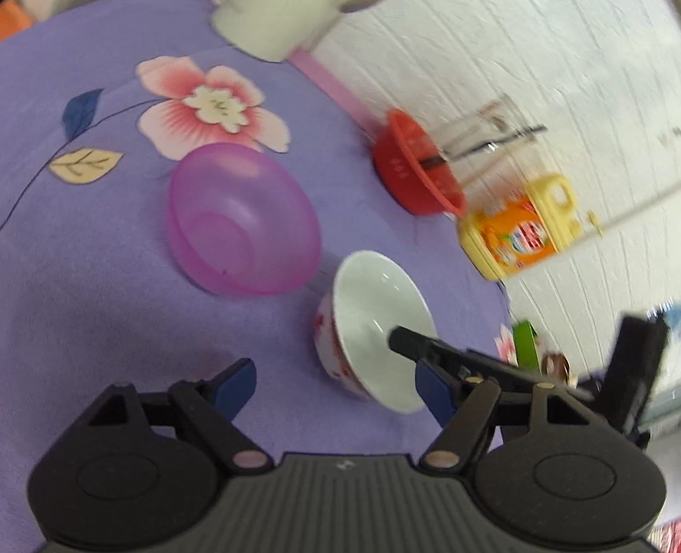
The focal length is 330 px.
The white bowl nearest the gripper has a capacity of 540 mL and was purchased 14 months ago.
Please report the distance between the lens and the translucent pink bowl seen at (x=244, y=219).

Approximately 0.218 m.

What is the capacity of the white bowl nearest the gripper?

The white bowl nearest the gripper has a capacity of 540 mL.

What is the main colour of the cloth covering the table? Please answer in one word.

Purple

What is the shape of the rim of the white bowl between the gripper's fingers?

Round

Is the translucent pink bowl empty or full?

The translucent pink bowl is empty.

